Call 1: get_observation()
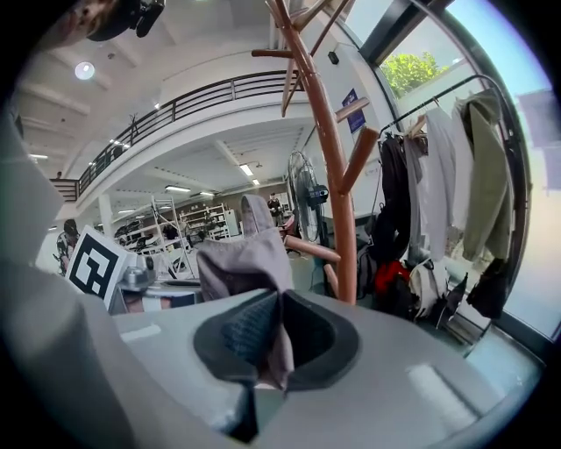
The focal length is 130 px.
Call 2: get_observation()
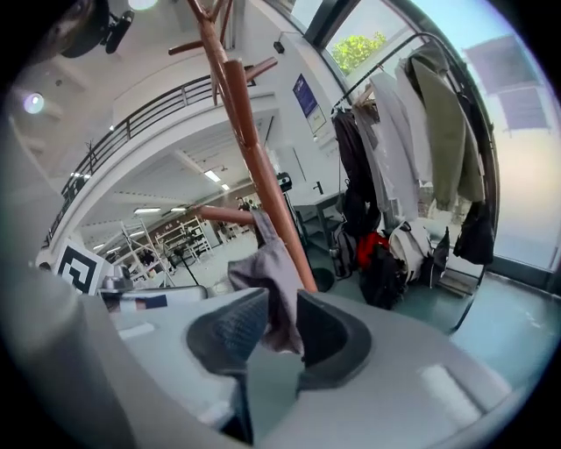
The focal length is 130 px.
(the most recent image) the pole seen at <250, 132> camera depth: 0.13 meters.
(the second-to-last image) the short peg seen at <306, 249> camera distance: 0.19 meters.
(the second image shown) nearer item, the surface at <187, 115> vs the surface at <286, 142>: The surface at <187, 115>.
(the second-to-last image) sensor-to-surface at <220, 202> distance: 4.13 meters.
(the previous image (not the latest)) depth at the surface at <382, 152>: 0.72 meters.
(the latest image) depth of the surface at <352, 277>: 1.14 meters.
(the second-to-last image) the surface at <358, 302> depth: 1.06 meters.
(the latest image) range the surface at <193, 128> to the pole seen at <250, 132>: 2.27 meters.
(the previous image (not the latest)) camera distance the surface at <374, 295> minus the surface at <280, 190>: -3.25 meters.
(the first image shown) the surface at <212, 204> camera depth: 4.11 meters.
